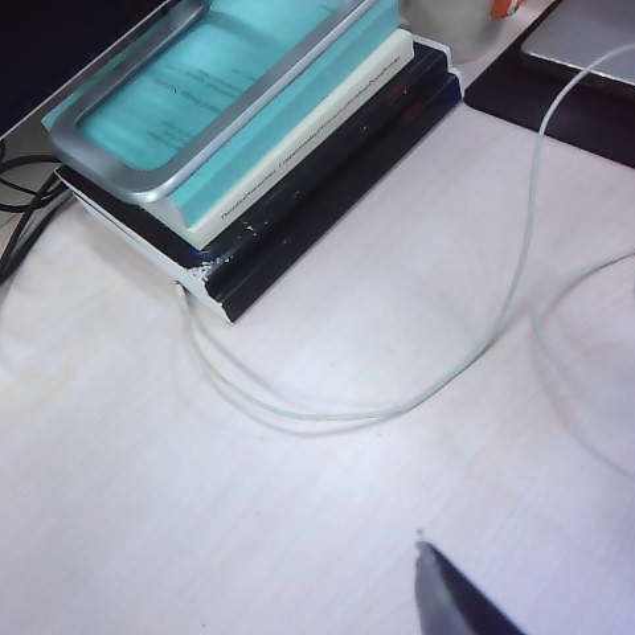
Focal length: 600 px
Distance from the jaw tips to the monitor stand at (204, 93) along the approach axis? Roughly is fine. Use a full sentence.
The fingertips would draw even with the monitor stand at (204, 93) after a forward move of 0.44 m.
